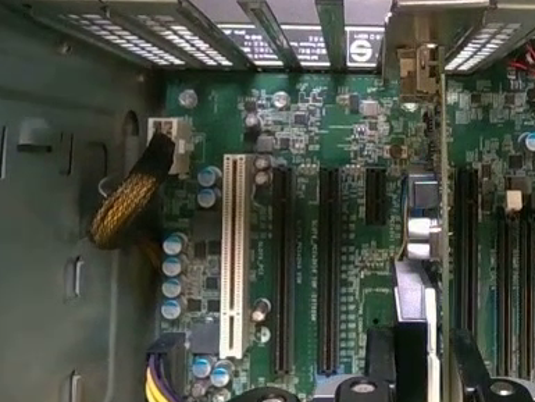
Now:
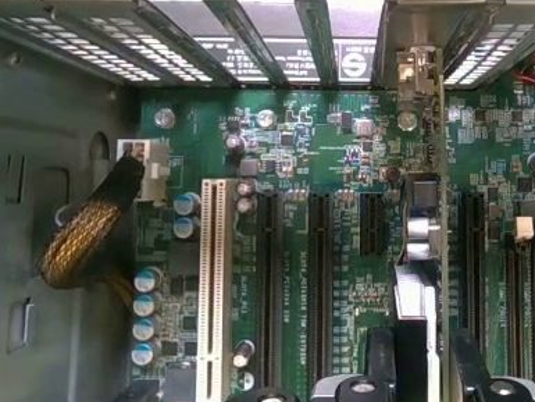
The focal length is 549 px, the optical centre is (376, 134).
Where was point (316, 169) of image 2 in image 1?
[325, 145]
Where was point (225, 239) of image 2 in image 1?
[245, 209]
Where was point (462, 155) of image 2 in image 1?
[459, 133]
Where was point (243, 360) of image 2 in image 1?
[261, 316]
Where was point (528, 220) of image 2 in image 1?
[518, 194]
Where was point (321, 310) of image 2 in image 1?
[330, 273]
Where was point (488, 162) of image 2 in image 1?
[482, 140]
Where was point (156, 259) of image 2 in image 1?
[181, 226]
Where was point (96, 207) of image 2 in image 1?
[138, 179]
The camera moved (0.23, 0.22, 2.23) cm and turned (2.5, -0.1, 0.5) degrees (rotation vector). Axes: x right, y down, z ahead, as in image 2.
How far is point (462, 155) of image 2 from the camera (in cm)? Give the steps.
In image 1: (459, 133)
Lens distortion: small
Corrected for the turn = (459, 133) rotated by (-2.5, 0.1, -0.5) degrees = (460, 156)
Parallax in x = 460 - 462 = -2 px, too small to triangulate
Depth ≈ 23.1 cm
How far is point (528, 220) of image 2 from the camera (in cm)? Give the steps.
In image 1: (518, 194)
Lens distortion: small
Corrected for the turn = (518, 194) rotated by (-2.5, 0.1, -0.5) degrees = (520, 217)
Parallax in x = 520 - 528 = -8 px, too small to triangulate
Depth ≈ 21.0 cm
